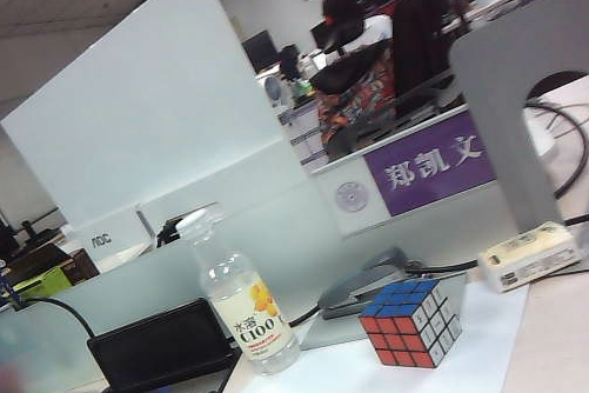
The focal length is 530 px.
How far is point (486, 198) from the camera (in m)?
0.563
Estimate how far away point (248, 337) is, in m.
0.599
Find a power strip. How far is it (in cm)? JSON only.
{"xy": [535, 253], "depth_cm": 49.8}
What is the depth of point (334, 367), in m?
0.557
